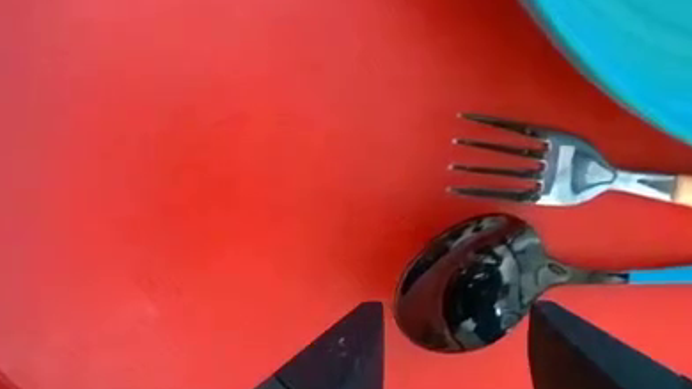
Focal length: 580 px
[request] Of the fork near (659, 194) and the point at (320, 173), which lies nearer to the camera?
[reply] The point at (320, 173).
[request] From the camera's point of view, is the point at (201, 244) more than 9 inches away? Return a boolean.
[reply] False
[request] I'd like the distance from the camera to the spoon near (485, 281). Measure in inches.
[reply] 6.2 inches.
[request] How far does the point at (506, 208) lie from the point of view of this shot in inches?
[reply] 6.8 inches.
